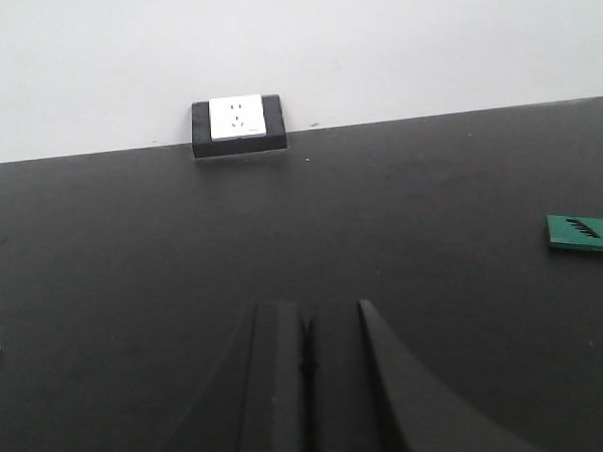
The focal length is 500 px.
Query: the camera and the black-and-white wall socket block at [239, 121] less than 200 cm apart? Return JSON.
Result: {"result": true}
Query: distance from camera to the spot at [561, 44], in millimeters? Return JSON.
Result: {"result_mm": 864}
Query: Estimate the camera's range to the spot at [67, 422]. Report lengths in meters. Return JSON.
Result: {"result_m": 0.312}
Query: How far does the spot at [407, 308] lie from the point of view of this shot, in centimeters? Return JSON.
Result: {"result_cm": 37.8}
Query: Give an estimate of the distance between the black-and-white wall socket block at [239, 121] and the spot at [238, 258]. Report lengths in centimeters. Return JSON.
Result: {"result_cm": 35.6}
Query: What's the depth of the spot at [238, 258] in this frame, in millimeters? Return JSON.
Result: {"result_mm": 460}
